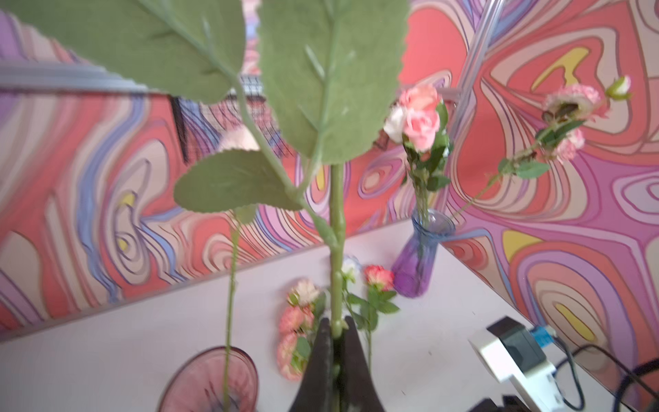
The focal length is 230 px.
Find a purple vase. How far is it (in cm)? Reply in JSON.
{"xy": [415, 262], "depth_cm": 60.0}
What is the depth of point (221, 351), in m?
0.28
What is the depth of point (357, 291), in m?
0.63
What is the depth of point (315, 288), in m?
0.58
